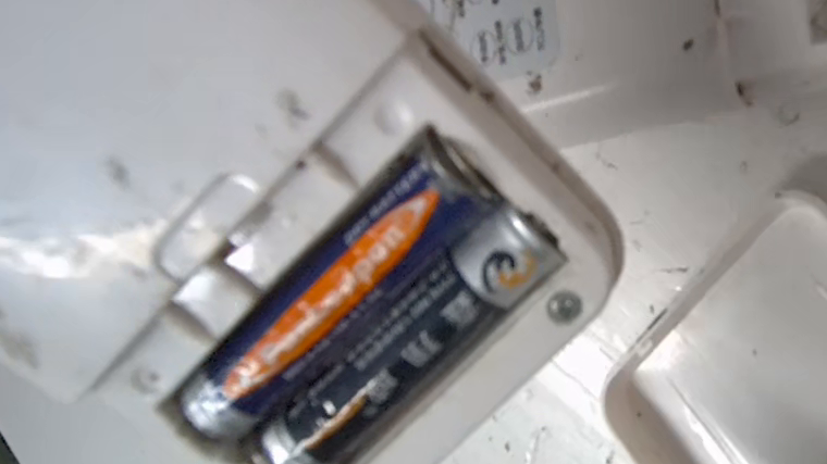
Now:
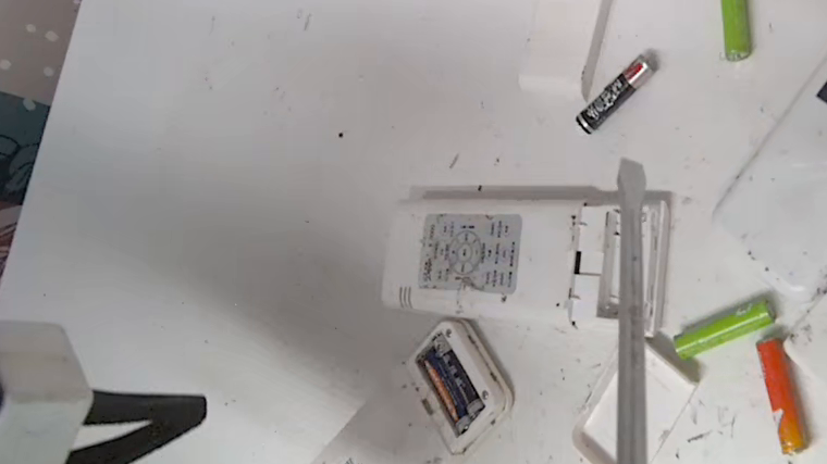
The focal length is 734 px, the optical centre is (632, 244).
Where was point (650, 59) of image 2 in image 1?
out of view
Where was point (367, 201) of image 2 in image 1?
out of view
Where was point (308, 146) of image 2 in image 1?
out of view
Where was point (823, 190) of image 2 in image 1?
out of view
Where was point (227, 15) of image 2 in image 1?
out of view
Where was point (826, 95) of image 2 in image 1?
out of view
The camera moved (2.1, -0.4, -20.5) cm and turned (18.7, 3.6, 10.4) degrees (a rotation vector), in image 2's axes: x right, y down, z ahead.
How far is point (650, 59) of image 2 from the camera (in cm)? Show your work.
Match in image 1: out of view, so can't triangulate
Depth ≈ 34.5 cm
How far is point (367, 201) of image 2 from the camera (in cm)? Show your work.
Match in image 1: out of view, so can't triangulate
Depth ≈ 41.7 cm
